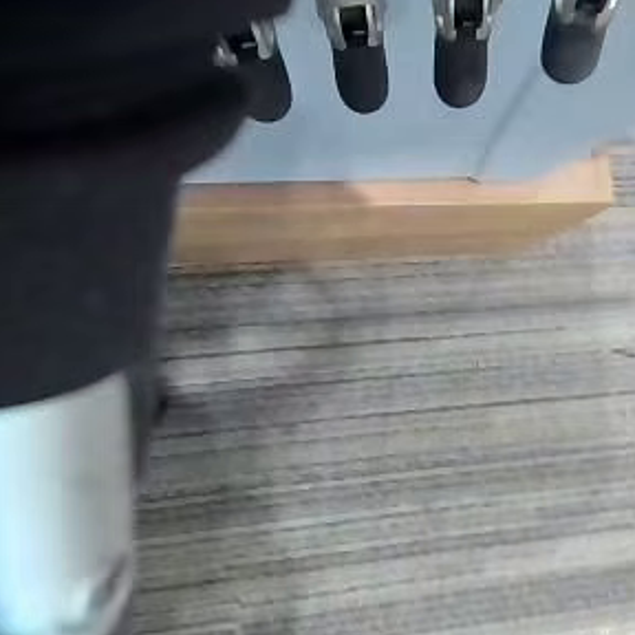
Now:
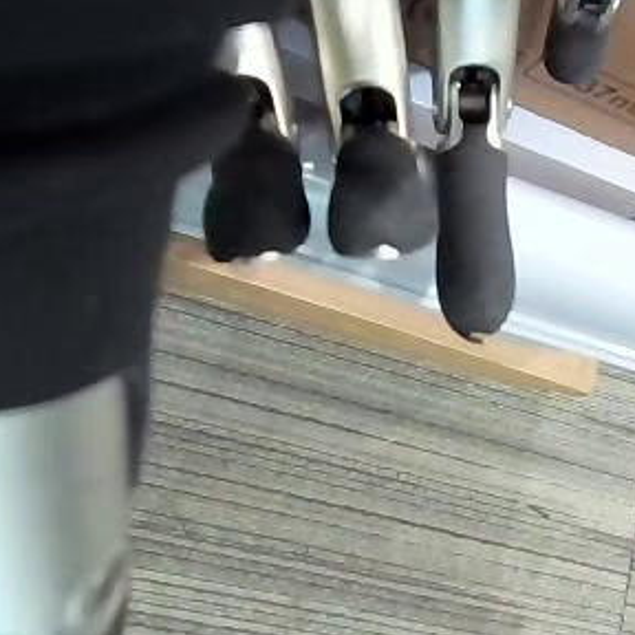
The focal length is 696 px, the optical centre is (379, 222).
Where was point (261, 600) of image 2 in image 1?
[393, 515]
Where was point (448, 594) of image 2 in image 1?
[565, 455]
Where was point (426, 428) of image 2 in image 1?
[488, 314]
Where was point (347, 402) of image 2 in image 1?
[405, 315]
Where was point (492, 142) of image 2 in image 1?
moved
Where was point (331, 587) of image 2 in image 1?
[453, 483]
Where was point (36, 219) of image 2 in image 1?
on the gripper
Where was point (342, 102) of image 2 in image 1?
moved
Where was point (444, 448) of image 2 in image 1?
[512, 326]
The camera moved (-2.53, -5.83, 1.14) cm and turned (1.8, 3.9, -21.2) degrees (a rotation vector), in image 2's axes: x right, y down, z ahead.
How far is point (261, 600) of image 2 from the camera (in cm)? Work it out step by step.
Same point in image 1: (393, 515)
Lens distortion: small
With the camera's turn undone = (393, 515) rotated by (-1.8, -3.9, 21.2) degrees = (233, 519)
Disparity in y = 519 - 600 = -81 px
Pixels from centre = 519 - 222 = 297 px
Depth = (focal length * move down - pixels from centre * move ahead) / disparity = (696 * (-5.83) - 297 * 1.14) / (-81) = (-4057.68 - 338.58) / (-81) = -4396.26 / (-81) = 54.3 cm
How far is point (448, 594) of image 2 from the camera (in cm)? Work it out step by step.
Same point in image 1: (565, 455)
Lens distortion: small
With the camera's turn undone = (565, 455) rotated by (-1.8, -3.9, 21.2) degrees = (418, 520)
Disparity in y = 520 - 594 = -74 px
Pixels from centre = 520 - 222 = 298 px
Depth = (focal length * move down - pixels from centre * move ahead) / disparity = (696 * (-5.83) - 298 * 1.14) / (-74) = (-4057.68 - 339.72) / (-74) = -4397.4 / (-74) = 59.4 cm
